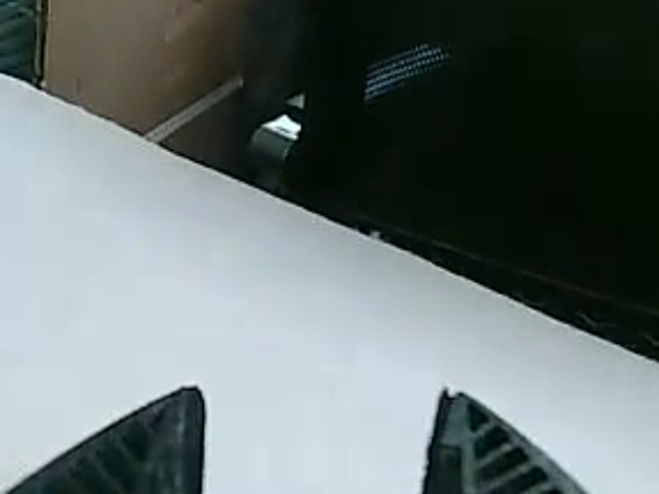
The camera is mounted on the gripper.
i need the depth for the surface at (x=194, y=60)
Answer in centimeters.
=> It's 158.6 centimeters away.
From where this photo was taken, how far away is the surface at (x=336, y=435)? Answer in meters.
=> I'd say 0.333 meters.
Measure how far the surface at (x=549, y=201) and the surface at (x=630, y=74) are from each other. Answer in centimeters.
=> 8.9 centimeters or so.
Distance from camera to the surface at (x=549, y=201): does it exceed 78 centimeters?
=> no
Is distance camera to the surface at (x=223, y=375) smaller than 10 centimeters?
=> no
